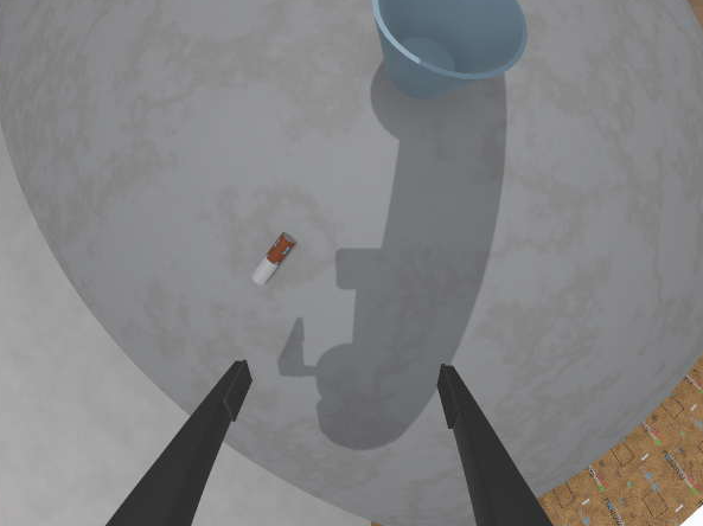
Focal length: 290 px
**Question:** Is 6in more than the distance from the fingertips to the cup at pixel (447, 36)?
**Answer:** nope

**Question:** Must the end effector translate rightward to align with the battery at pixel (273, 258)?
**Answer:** nope

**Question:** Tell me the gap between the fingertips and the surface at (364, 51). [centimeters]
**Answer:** roughly 23.6cm

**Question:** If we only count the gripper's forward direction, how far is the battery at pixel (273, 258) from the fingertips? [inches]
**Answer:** roughly 4.7in

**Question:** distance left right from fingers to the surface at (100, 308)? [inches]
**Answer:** left by 13.5in

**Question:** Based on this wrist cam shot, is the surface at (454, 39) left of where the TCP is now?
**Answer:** nope

